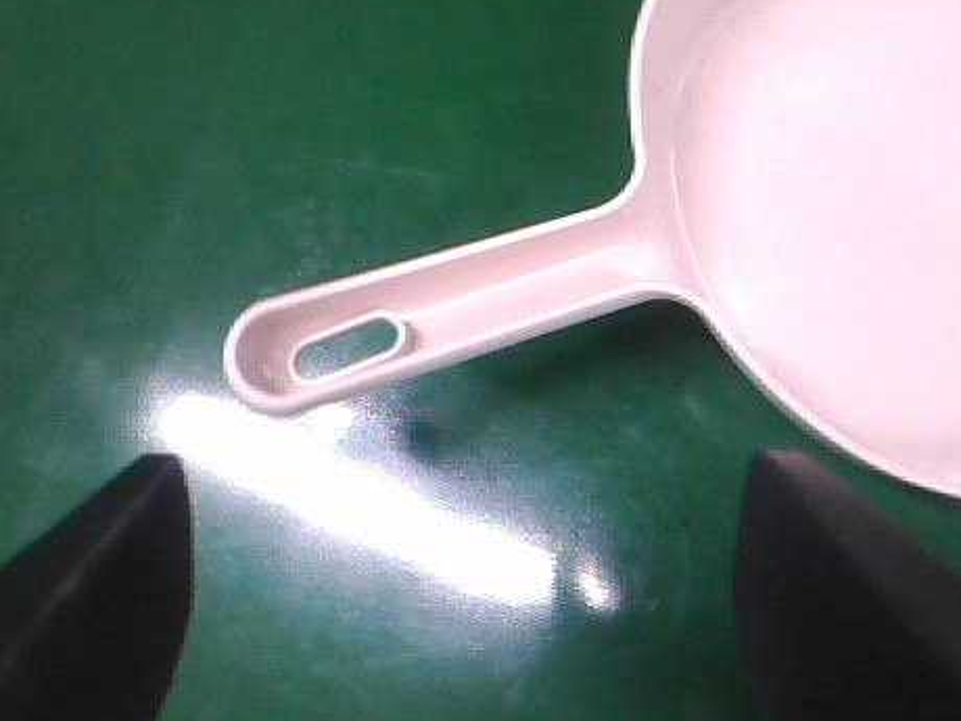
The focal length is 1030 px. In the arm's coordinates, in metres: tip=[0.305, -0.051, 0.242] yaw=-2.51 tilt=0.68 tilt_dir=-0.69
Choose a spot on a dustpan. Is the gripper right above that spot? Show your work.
Dustpan: at (899, 184)
Where the gripper would land: (591, 544)
Error right in the image ~ 0.106 m
Error up in the image ~ 0.118 m
Image right, in the arm's axes = (cos(yaw), sin(yaw)) = (cos(-2.51), sin(-2.51)) = (-0.807, -0.590)
Image up, in the arm's axes = (-sin(yaw), cos(yaw)) = (0.590, -0.807)
Move = error right * image right + error up * image up = 0.106 * (-0.807, -0.590) + 0.118 * (0.590, -0.807) = (-0.016, -0.158) m
Goal = tip + move = (0.305, -0.051) + (-0.016, -0.158) = (0.289, -0.209) m
Distance to move = sqrt((-0.016)**2 + (-0.158)**2) = 0.159 m
Lined up (within 0.02 m)? 0.159 >= 0.02, so no
